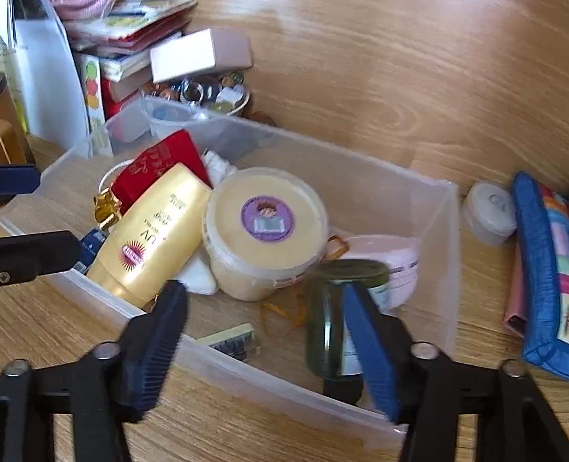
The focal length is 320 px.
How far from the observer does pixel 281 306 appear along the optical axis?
0.213 metres

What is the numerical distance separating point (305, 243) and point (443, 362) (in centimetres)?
10.3

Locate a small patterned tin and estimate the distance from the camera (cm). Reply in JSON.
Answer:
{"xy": [234, 341], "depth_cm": 16.9}

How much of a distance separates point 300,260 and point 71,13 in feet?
0.999

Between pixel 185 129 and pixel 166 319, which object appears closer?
pixel 166 319

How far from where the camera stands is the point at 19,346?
0.158m

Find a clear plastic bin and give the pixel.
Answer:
(273, 378)

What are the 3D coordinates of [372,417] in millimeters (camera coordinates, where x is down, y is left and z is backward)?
(71, -34, -105)

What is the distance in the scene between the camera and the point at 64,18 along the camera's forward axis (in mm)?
206

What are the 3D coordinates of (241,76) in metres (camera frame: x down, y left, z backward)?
(-0.158, 0.043, -0.302)

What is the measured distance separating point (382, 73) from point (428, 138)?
0.259 ft

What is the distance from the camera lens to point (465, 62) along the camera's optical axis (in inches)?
8.83

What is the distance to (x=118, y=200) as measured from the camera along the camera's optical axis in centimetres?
19.6

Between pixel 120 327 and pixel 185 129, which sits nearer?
pixel 120 327

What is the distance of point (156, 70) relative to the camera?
255mm

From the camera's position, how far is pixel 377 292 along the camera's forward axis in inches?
5.15

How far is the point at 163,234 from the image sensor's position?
6.81 inches

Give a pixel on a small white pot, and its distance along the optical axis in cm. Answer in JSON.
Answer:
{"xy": [487, 211], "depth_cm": 26.6}

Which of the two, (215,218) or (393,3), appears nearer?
(215,218)

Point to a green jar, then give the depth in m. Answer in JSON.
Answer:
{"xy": [329, 315], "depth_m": 0.138}

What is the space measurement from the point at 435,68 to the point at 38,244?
1.021ft

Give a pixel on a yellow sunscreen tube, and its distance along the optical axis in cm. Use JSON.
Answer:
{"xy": [153, 238], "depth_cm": 17.2}

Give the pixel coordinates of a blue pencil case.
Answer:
(555, 279)
